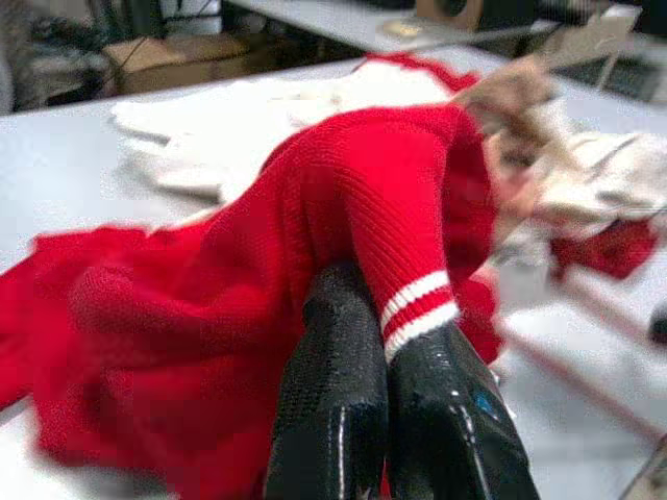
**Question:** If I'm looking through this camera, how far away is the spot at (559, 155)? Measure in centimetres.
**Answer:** 37 centimetres

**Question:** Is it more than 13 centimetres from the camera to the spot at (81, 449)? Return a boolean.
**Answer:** true

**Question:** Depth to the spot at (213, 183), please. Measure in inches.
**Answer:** 16 inches

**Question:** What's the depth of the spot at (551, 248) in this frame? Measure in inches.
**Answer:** 15 inches

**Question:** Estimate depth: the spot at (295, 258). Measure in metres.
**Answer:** 0.10 metres

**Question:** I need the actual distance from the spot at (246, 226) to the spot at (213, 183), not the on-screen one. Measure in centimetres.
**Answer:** 32 centimetres

